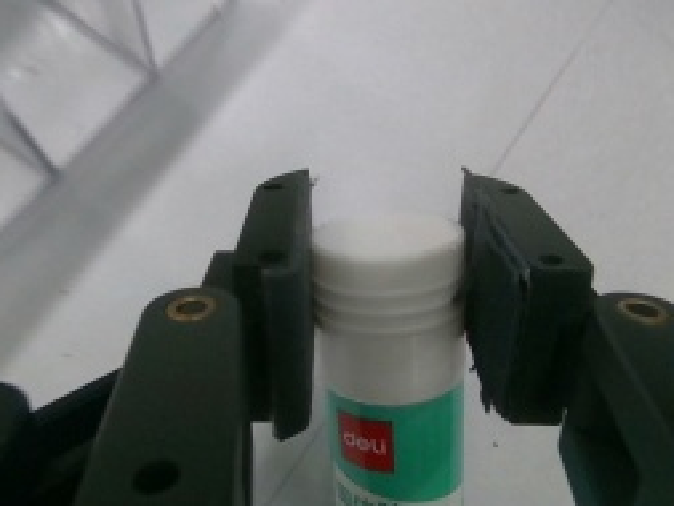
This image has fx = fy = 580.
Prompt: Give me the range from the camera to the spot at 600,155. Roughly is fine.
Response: The camera is 19 centimeters from the spot at 600,155.

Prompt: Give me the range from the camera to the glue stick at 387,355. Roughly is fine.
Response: The camera is 10 centimeters from the glue stick at 387,355.

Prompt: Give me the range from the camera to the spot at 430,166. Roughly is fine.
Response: The camera is 18 centimeters from the spot at 430,166.

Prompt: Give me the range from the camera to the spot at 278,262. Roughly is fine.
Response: The camera is 9 centimeters from the spot at 278,262.

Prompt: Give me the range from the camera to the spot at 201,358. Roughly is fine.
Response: The camera is 7 centimeters from the spot at 201,358.

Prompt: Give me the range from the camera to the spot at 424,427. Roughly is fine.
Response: The camera is 10 centimeters from the spot at 424,427.

